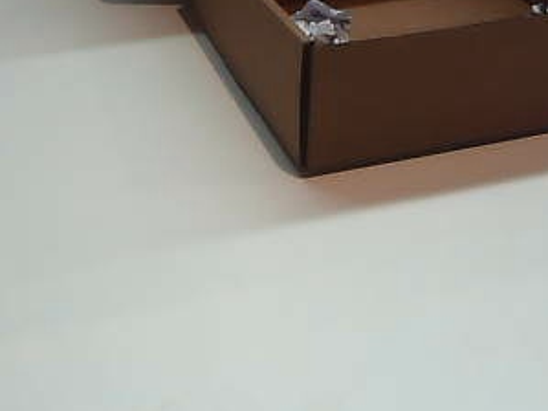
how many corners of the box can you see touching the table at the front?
just one front corner is visible.
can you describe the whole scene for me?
a brown open-topped box sits in the upper right on a plain, pale surface, running out of the frame. there's a bit of crumpled, shiny silvery material at its near corner, and a soft shadow falls beside it. the rest of the surface is mostly empty.
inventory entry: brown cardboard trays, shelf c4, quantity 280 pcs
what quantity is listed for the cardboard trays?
the entry lists 280 pcs.
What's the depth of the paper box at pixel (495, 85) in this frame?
About 37.3 centimeters.
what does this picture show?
it shows part of a brown box with some crinkly silver material at its corner, resting on a pale surface.
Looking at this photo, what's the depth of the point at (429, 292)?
The point at (429, 292) sits about 30.9 centimeters away.
